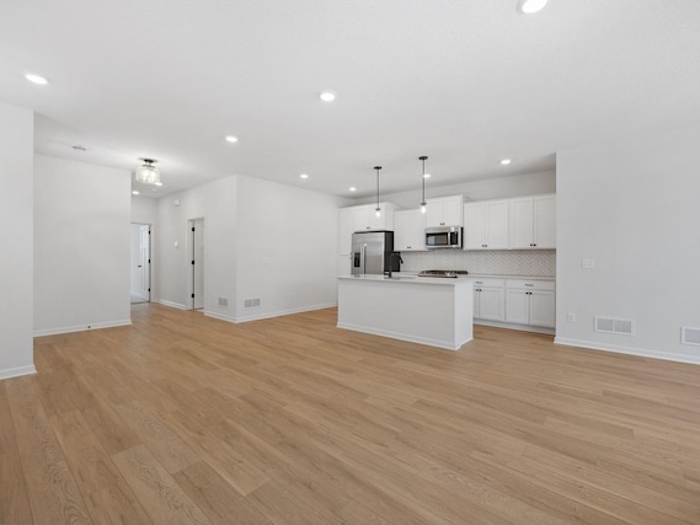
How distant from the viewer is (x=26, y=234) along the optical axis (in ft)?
10.8

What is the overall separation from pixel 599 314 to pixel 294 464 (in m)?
4.36

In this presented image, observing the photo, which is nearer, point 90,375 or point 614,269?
point 90,375

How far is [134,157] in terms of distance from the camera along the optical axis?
16.0 feet

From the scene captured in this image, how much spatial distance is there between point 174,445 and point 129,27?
9.21 feet

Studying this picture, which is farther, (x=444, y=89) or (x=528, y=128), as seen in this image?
(x=528, y=128)

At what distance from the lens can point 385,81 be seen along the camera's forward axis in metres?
2.66

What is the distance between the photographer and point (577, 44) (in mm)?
2148

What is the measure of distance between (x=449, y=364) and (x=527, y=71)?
9.73ft

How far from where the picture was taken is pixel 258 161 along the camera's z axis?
5033mm

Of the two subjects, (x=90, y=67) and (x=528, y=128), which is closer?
(x=90, y=67)

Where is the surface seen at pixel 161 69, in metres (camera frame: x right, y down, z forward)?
(-1.56, -1.60, 2.55)

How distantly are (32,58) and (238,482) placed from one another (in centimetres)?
348

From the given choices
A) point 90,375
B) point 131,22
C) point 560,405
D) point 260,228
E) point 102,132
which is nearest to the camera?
point 131,22

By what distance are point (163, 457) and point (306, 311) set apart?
16.6 feet

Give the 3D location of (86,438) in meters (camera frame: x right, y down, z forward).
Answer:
(-1.78, 1.19, 2.09)

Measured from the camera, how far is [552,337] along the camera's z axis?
4.68 metres

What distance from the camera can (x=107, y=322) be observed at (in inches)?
214

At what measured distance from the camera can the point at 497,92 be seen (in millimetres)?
2814

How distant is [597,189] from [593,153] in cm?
51

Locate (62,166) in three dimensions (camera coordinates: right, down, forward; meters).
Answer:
(-4.64, -1.55, 4.99)

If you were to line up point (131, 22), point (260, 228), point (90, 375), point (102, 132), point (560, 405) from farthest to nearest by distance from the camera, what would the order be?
1. point (260, 228)
2. point (102, 132)
3. point (90, 375)
4. point (560, 405)
5. point (131, 22)

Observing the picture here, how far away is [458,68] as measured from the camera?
8.03 ft
